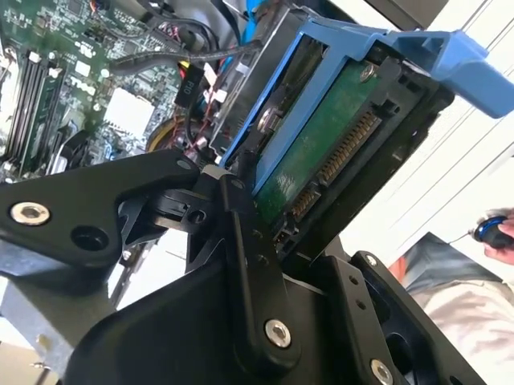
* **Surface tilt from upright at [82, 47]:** 82°
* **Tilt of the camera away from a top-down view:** 34°
